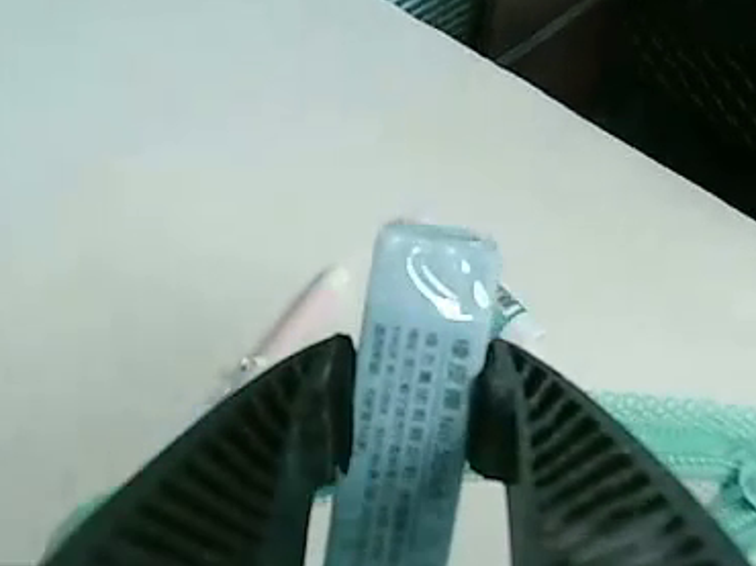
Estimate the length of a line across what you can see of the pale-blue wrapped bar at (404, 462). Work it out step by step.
Actual size ≈ 1.6 cm
Edge pixels: (352, 453), (462, 473)
Size in the image = √((462 − 352)² + (473 − 453)²) = 112 px
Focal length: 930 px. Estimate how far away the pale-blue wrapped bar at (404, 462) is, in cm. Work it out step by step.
Distance from the camera = focal length × actual size / size in the image = 930 × 1.6 / 112 = 13.3 cm
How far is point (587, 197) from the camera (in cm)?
41.7
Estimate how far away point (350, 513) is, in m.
0.138
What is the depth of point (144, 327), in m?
0.352
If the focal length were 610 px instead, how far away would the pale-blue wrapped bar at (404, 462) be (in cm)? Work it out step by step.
Distance from the camera = focal length × actual size / size in the image = 610 × 1.6 / 112 = 8.7 cm
